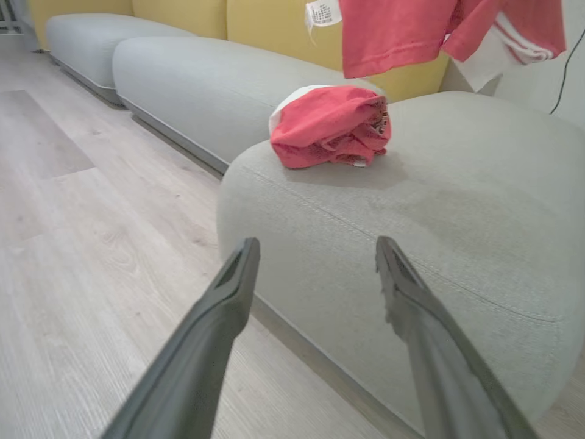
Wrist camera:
The photo places the grey-green seat seen at (473, 202) at a depth of 15in.
Looking at the point at (229, 401) and the red clothing seen at (330, 124), the camera sits closer to the red clothing seen at (330, 124).
Taking depth into account, the red clothing seen at (330, 124) and the point at (367, 194) are 4in apart.
